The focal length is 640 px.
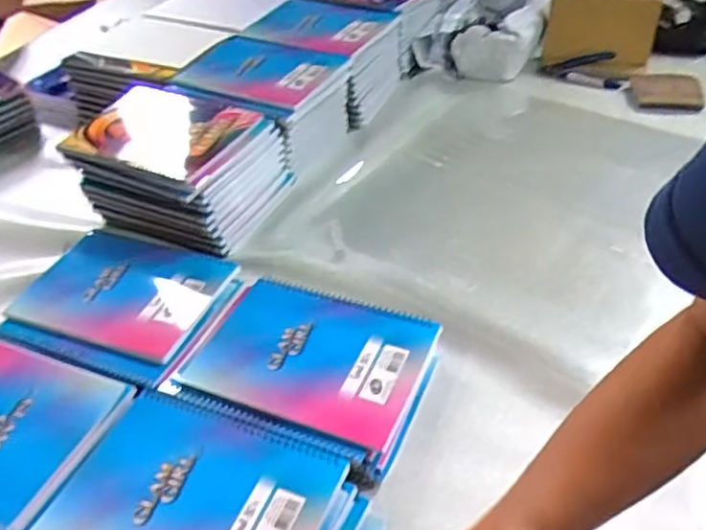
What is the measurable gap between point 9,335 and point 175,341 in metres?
0.17

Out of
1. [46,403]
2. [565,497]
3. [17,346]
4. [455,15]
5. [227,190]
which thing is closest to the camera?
[565,497]

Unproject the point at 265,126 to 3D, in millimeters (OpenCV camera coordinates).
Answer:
(-106, -169, 778)

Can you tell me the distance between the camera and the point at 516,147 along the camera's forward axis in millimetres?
943

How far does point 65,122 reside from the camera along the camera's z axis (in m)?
1.03

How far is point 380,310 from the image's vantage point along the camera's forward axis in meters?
0.63

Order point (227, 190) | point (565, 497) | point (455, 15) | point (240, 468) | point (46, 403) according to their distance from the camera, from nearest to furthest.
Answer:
point (565, 497) → point (240, 468) → point (46, 403) → point (227, 190) → point (455, 15)

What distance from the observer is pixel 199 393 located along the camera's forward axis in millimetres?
565

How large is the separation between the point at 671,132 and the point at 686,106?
1.98 inches

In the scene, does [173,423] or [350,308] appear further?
[350,308]

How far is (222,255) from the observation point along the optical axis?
2.461 ft

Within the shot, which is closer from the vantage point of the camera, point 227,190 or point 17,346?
point 17,346

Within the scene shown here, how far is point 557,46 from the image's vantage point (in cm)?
107.1

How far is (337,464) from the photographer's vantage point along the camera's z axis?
0.50 meters

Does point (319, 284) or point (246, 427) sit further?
point (319, 284)

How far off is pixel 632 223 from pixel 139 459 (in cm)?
59.5

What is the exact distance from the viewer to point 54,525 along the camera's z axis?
18.68 inches

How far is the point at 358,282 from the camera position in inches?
27.36

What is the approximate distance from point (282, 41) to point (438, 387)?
59.7cm

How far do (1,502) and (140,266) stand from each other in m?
0.28

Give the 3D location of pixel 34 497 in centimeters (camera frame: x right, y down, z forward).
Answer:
(-24.9, 18.2, 49.6)

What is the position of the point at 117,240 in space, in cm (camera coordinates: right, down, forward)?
(-27.6, -2.9, 74.7)

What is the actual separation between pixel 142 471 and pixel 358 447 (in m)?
0.17
